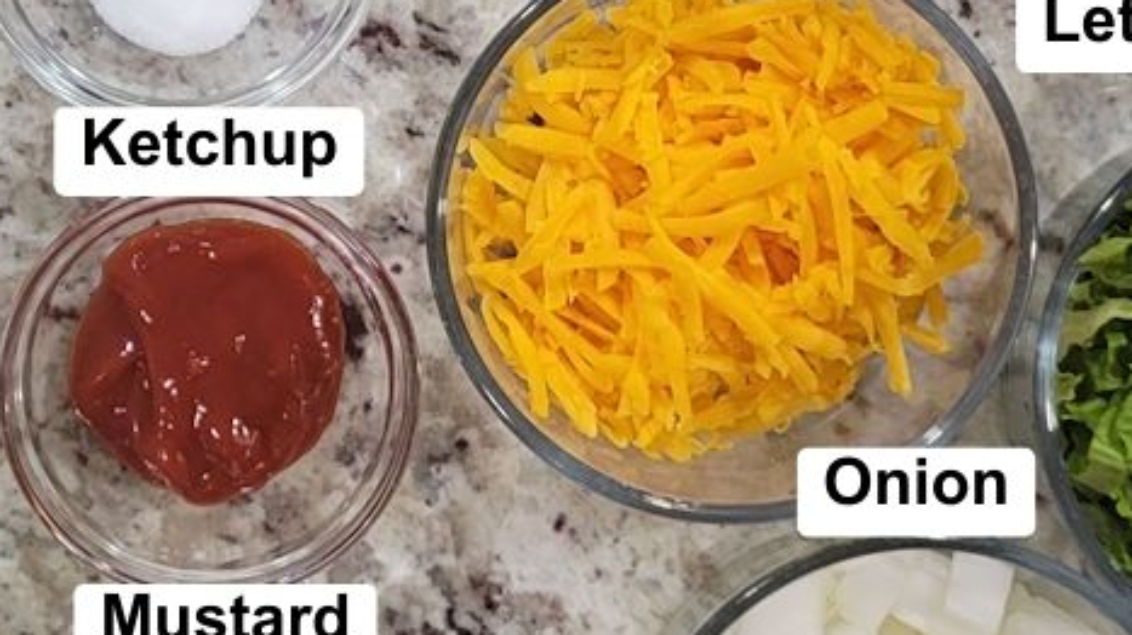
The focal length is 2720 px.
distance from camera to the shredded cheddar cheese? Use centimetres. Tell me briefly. Approximately 53.0 centimetres.
